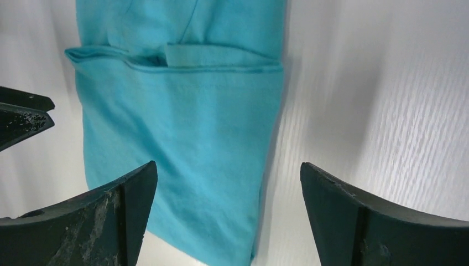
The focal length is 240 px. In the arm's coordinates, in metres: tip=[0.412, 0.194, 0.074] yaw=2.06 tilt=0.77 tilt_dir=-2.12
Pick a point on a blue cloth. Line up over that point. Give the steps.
Blue cloth: at (175, 60)
Where the gripper would land: (256, 147)
Error right in the picture ≈ -0.069 m
Error up in the picture ≈ 0.068 m
Picture right, in the arm's axes = (cos(yaw), sin(yaw)) = (cos(2.06), sin(2.06)) = (-0.470, 0.883)
Picture up, in the arm's axes = (-sin(yaw), cos(yaw)) = (-0.883, -0.470)
Move = error right * picture right + error up * picture up = -0.069 * (-0.470, 0.883) + 0.068 * (-0.883, -0.470) = (-0.028, -0.093) m
Target = tip + move = (0.412, 0.194) + (-0.028, -0.093) = (0.384, 0.101) m
Distance to move = sqrt((-0.028)^2 + (-0.093)^2) = 0.097 m
Already lined up (within 0.02 m)? 0.097 >= 0.02, so no
